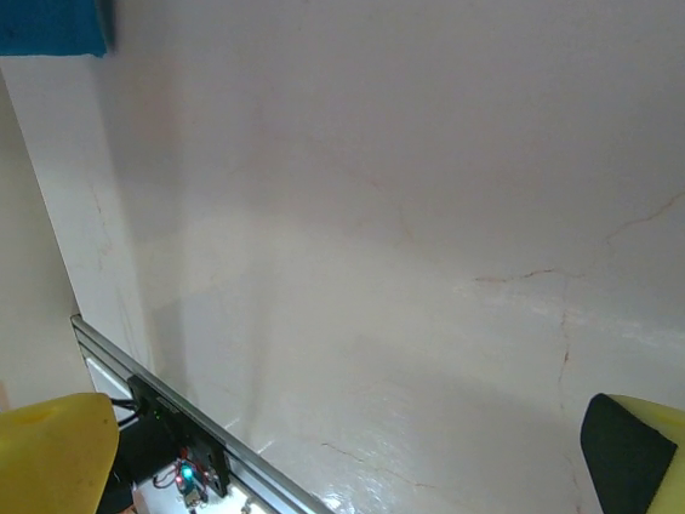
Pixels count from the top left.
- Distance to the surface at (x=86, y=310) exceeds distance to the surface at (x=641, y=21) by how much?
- 0.524m
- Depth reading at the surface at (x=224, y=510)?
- 0.522m
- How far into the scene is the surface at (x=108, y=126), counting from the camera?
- 0.398m
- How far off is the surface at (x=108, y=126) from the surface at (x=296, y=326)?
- 0.248m
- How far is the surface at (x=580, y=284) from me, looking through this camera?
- 0.166m
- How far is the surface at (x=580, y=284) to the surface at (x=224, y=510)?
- 0.493m
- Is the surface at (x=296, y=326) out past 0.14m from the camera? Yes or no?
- yes
